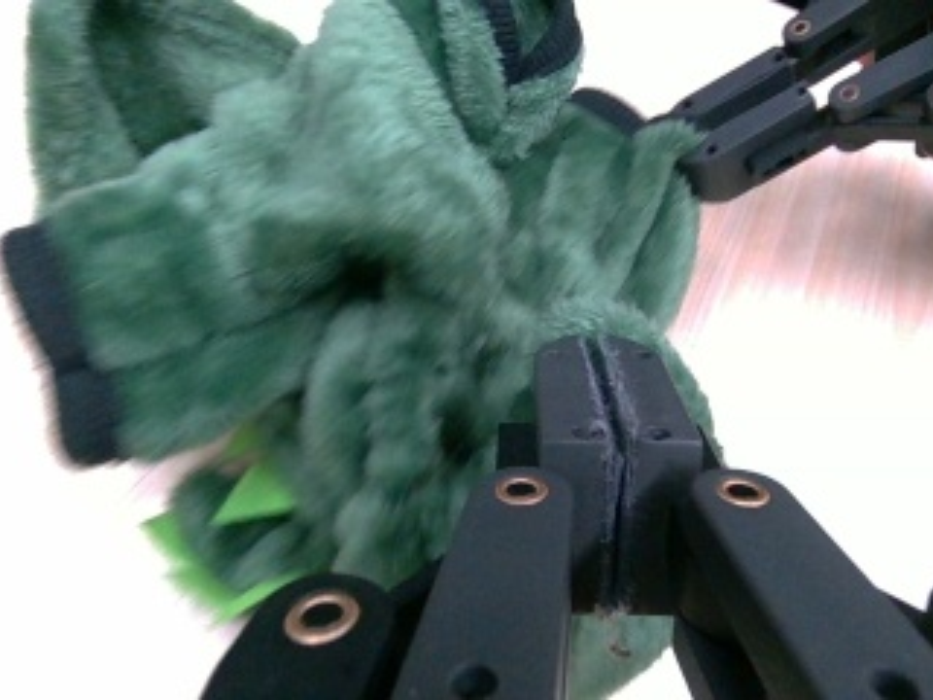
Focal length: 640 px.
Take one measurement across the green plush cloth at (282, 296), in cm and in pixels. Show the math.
True size: about 15.4 cm
Endpoints: (16, 296), (680, 296)
Size in the image = 680 - 16 = 664 px
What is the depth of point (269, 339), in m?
0.14
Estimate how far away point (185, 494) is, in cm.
15.5
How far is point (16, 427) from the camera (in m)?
0.17
